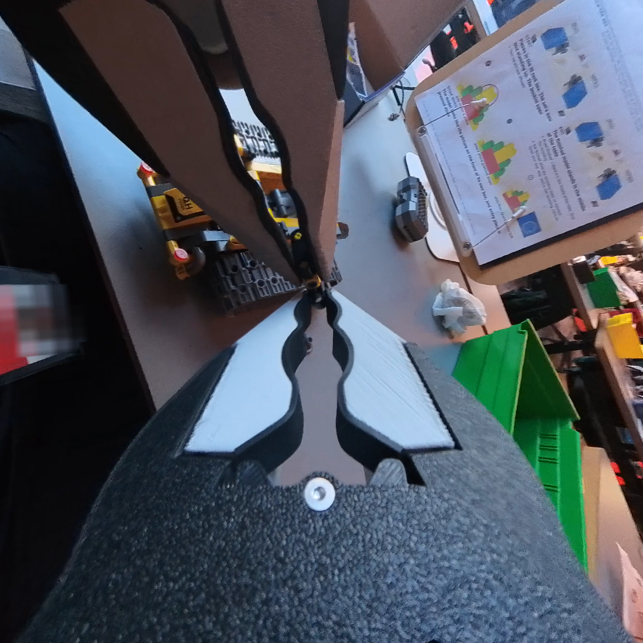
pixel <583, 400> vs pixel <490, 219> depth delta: 51.9 inches
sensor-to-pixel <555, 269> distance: 59.1 inches
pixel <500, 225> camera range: 16.2 inches
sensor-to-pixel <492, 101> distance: 15.5 inches
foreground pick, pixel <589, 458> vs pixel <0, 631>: pixel <0, 631>
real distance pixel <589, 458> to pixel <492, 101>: 28.3 inches
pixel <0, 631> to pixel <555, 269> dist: 81.4 inches
